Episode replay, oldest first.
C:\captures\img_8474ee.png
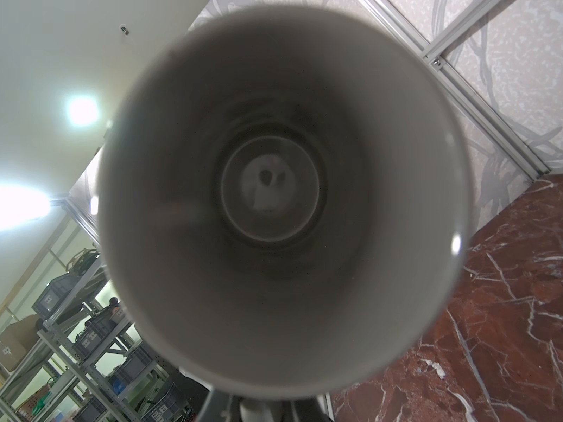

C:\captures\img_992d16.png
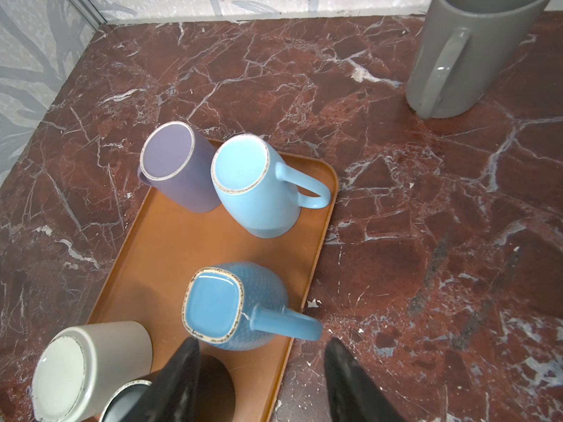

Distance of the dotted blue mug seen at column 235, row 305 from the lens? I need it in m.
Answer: ~0.174 m
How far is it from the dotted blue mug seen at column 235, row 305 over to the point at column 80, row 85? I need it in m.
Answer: ~0.647 m
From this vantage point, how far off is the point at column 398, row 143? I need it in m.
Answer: ~0.301 m
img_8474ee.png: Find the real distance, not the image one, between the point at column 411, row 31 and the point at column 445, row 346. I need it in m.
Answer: ~0.683 m
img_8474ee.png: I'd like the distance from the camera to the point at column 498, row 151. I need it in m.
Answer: ~0.687 m
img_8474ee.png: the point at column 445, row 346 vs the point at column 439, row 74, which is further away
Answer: the point at column 439, row 74
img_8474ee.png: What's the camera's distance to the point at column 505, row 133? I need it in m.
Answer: ~0.658 m
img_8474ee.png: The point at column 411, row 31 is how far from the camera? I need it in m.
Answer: ~0.639 m
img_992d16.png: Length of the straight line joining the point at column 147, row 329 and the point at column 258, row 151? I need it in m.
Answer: ~0.260 m
